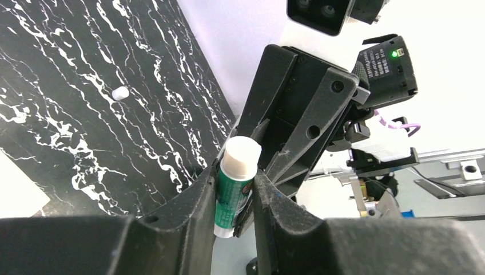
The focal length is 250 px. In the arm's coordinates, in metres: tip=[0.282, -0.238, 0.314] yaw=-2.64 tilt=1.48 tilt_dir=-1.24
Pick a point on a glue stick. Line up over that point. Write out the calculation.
Glue stick: at (238, 170)
Going straight down, the gripper lands at: (2, 216)
Error right in the picture ~ -0.025 m, after correcting for the viewing angle (in raw pixels, the point is right of the landing spot)
Error up in the picture ~ -0.012 m, after correcting for the viewing angle (in raw pixels, the point is above the landing spot)
Picture right, in the arm's axes = (cos(yaw), sin(yaw)) = (cos(-2.64), sin(-2.64)) = (-0.877, -0.481)
Picture up, in the arm's axes = (-sin(yaw), cos(yaw)) = (0.481, -0.877)
Move = error right * picture right + error up * picture up = -0.025 * (-0.877, -0.481) + (-0.012) * (0.481, -0.877) = (0.016, 0.023) m
Target = tip + move = (0.282, -0.238) + (0.016, 0.023) = (0.298, -0.215) m
Distance to move = sqrt(0.016**2 + 0.023**2) = 0.028 m
Lined up before moving (within 0.02 m)? 0.028 >= 0.02, so no
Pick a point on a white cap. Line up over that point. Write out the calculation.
White cap: at (243, 148)
Going straight down, the gripper lands at: (2, 216)
Error right in the picture ~ -0.028 m, after correcting for the viewing angle (in raw pixels, the point is right of the landing spot)
Error up in the picture ~ -0.003 m
Picture right, in the arm's axes = (cos(yaw), sin(yaw)) = (cos(-2.64), sin(-2.64)) = (-0.877, -0.481)
Picture up, in the arm's axes = (-sin(yaw), cos(yaw)) = (0.481, -0.877)
Move = error right * picture right + error up * picture up = -0.028 * (-0.877, -0.481) + (-0.003) * (0.481, -0.877) = (0.023, 0.016) m
Target = tip + move = (0.282, -0.238) + (0.023, 0.016) = (0.305, -0.222) m
Distance to move = sqrt(0.023**2 + 0.016**2) = 0.028 m
Lined up before moving (within 0.02 m)? 0.028 >= 0.02, so no
